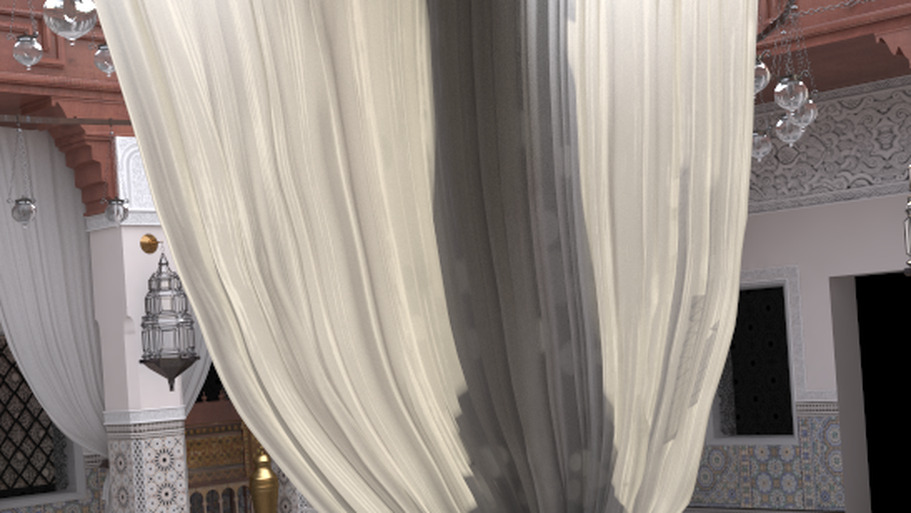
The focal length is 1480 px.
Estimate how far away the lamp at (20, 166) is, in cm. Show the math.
Opposite edges: (15, 126), (30, 222)
Actual size: about 31.8 cm
Size in pixels = sqrt((30 - 15)^2 + (222 - 126)^2) = 97 px
Distance from the camera = focal length * actual size / size in pixels = 1480 * 31.8 / 97 = 485.2 cm
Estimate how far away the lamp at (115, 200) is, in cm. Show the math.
Opposite edges: (112, 133), (117, 225)
Actual size: about 31.2 cm
Size in pixels = sqrt((117 - 112)^2 + (225 - 133)^2) = 92 px
Distance from the camera = focal length * actual size / size in pixels = 1480 * 31.2 / 92 = 501.9 cm
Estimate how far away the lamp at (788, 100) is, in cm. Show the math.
Opposite edges: (787, 63), (786, 147)
Actual size: about 23.2 cm
Size in pixels = sqrt((787 - 786)^2 + (147 - 63)^2) = 84 px
Distance from the camera = focal length * actual size / size in pixels = 1480 * 23.2 / 84 = 408.8 cm
